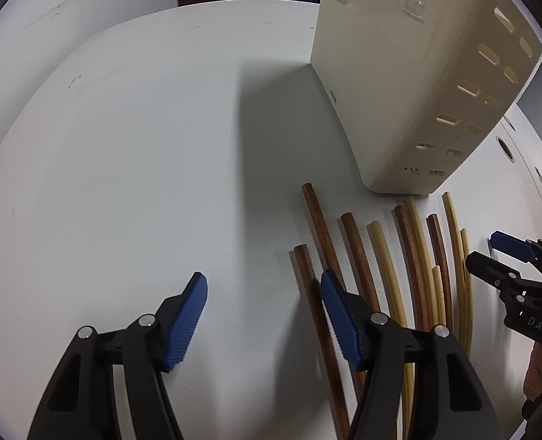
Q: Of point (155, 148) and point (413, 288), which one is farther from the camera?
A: point (155, 148)
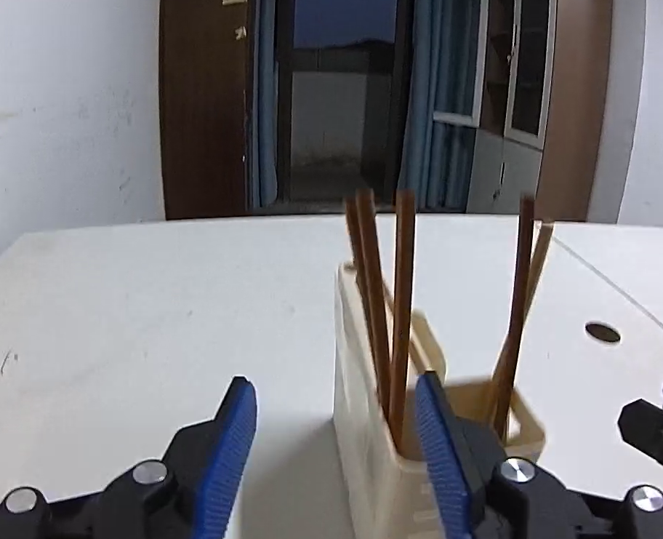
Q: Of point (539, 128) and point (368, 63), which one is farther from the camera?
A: point (368, 63)
